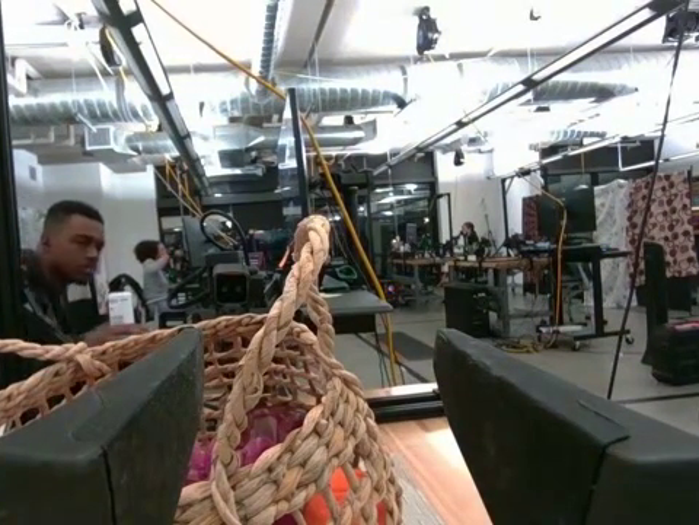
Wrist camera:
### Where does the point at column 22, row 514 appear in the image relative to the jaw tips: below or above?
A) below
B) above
A)

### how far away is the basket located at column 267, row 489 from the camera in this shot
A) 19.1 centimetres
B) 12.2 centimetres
A)

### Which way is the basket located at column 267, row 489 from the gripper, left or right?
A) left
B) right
A)

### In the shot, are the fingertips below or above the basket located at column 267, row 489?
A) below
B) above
B)

